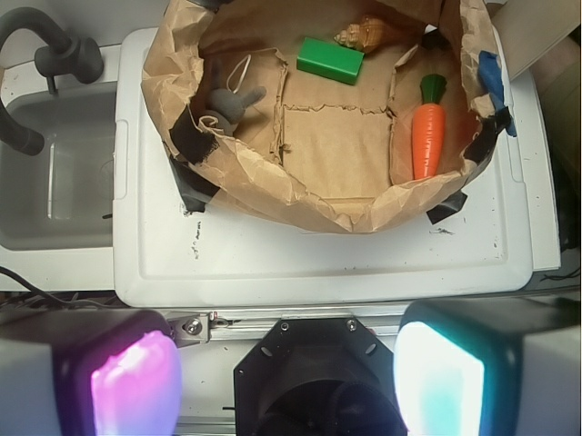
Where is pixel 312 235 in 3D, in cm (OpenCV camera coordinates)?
(3.4, 1.3, 28.4)

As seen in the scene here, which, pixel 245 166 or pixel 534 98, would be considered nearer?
pixel 245 166

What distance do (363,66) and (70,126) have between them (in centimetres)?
33.8

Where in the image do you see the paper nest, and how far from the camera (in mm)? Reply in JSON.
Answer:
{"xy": [272, 187], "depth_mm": 176}

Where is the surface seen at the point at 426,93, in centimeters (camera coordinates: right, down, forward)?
(14.7, -12.7, 28.6)

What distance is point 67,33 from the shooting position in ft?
0.984

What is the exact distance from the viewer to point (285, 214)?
0.619ft

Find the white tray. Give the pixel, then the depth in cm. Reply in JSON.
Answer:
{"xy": [318, 262], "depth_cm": 28.2}

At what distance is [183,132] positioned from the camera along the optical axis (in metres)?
0.180

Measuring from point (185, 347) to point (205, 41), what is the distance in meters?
0.298

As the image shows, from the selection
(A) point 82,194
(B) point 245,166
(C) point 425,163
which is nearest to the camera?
(B) point 245,166

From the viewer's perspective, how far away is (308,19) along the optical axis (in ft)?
0.940

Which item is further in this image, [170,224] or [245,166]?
[170,224]

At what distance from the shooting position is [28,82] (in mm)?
334

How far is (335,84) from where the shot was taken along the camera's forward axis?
11.71 inches

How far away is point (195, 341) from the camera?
0.275 m

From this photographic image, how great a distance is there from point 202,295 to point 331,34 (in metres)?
0.290

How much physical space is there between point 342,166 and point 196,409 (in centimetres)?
27.1

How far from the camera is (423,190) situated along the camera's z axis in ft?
0.583
